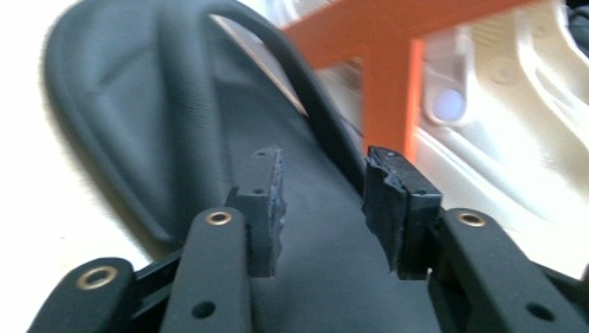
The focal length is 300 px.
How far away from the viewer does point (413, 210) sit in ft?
0.246

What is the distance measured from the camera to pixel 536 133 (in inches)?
7.40

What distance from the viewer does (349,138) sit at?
0.186 meters

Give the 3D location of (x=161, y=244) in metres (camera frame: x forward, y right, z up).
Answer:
(0.126, -0.056, -0.033)

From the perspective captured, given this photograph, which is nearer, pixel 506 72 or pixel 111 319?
pixel 111 319

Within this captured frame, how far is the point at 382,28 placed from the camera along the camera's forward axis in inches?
5.74

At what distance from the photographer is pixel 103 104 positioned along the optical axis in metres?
0.157

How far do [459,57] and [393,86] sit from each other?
3.2cm

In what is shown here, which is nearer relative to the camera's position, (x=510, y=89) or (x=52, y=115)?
(x=52, y=115)

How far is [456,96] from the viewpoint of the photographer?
0.492 ft

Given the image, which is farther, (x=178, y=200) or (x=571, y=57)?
(x=571, y=57)

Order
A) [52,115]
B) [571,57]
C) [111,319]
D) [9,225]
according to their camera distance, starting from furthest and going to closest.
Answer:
[571,57], [52,115], [9,225], [111,319]

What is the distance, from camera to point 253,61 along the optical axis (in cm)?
21.0

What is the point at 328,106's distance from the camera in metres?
0.188

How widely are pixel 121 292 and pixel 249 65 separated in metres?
0.179

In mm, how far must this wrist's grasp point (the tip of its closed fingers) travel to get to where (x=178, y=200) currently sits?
68

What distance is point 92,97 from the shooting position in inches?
6.14

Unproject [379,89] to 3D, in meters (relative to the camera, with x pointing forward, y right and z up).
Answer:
(0.162, 0.046, 0.042)

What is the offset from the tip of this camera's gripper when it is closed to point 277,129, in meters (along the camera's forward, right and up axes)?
(0.079, -0.021, 0.025)

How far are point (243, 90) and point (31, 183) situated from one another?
121 millimetres

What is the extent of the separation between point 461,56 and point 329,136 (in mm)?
82

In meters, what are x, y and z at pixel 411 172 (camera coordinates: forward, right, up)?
(0.087, 0.034, -0.002)

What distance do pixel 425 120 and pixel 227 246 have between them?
0.452ft

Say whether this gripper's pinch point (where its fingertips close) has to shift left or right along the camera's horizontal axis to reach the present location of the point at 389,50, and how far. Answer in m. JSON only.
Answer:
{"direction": "right", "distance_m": 0.037}

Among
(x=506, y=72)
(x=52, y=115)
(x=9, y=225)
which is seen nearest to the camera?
(x=9, y=225)

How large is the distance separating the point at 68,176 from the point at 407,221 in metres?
0.156

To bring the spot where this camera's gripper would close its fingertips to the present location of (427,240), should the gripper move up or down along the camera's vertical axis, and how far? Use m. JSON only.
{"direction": "down", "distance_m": 0.017}
